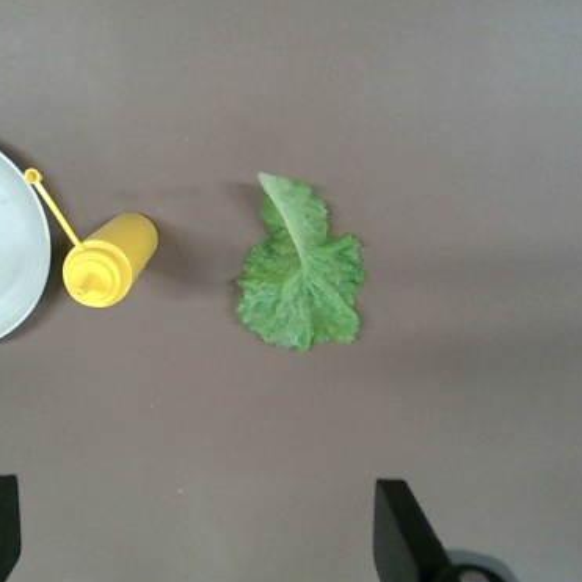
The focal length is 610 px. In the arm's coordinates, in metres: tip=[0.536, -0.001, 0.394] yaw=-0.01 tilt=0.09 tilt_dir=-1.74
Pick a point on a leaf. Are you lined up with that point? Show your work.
Leaf: pixel (303, 276)
Going straight down, the gripper lands at: (231, 250)
Offset right in the image: about 0.062 m
Offset up in the image: about -0.020 m
Image right, in the arm's axes = (cos(yaw), sin(yaw)) = (cos(-0.01), sin(-0.01)) = (1.000, -0.010)
Image up, in the arm's axes = (-sin(yaw), cos(yaw)) = (0.010, 1.000)
Move = offset right * image right + offset up * image up = 0.062 * (1.000, -0.010) + (-0.020) * (0.010, 1.000) = (0.062, -0.021) m
Goal = tip + move = (0.536, -0.001) + (0.062, -0.021) = (0.598, -0.022) m
Distance to move = sqrt(0.062^2 + (-0.021)^2) = 0.065 m
Lined up (within 0.02 m)? 0.065 >= 0.02, so no
